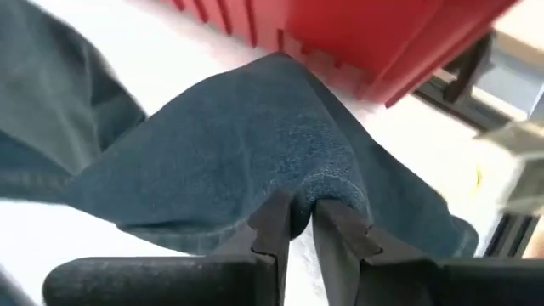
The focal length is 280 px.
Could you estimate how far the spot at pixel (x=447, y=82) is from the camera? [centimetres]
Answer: 30 centimetres
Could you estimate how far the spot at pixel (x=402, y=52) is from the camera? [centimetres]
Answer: 19 centimetres
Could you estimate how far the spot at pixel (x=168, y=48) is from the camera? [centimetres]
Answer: 33 centimetres
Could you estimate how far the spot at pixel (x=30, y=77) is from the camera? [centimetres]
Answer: 31 centimetres
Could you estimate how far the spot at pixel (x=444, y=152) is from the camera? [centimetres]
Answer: 30 centimetres
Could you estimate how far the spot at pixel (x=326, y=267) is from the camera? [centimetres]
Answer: 9 centimetres
